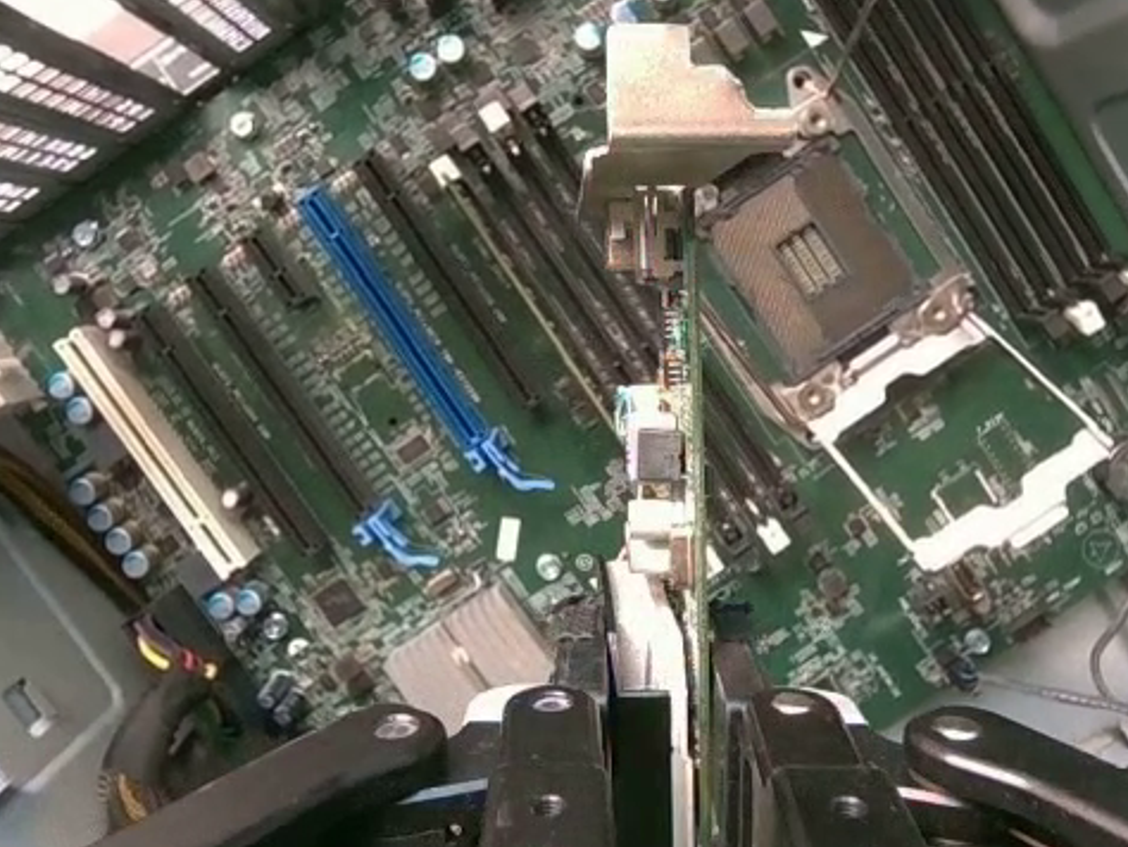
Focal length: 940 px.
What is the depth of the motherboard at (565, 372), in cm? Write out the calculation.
Real size ~ 30.6 cm
Edge pixels: (215, 622), (1020, 49)
Size in pixels = sqrt((1020 - 215)**2 + (622 - 49)**2) = 988 px
Depth = focal length * real size / size in pixels = 940 * 30.6 / 988 = 29.1 cm
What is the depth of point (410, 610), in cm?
29.5
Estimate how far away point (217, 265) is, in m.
0.285
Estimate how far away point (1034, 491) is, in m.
0.250
